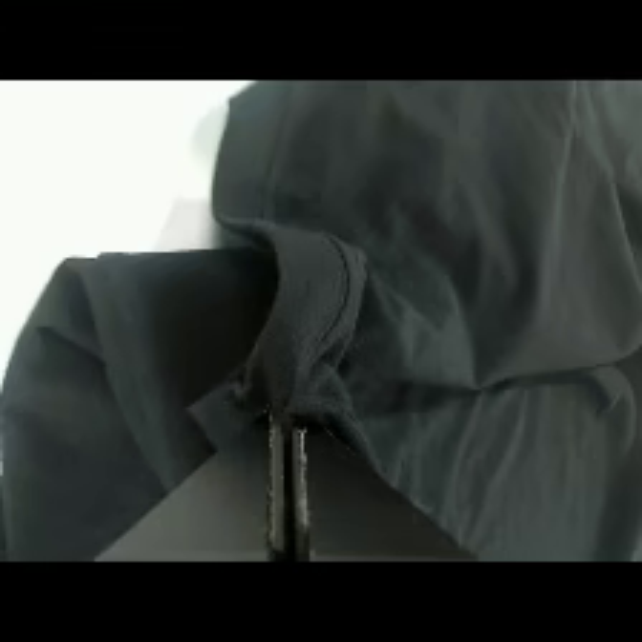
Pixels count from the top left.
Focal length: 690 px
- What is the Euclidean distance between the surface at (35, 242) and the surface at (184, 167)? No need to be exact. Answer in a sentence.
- I get 2 inches.
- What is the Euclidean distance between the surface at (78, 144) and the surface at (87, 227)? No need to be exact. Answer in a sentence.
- I get 1 inch.
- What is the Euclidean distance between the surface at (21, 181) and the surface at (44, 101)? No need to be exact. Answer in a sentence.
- I get 1 inch.
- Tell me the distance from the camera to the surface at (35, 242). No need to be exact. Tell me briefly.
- Approximately 9 inches.
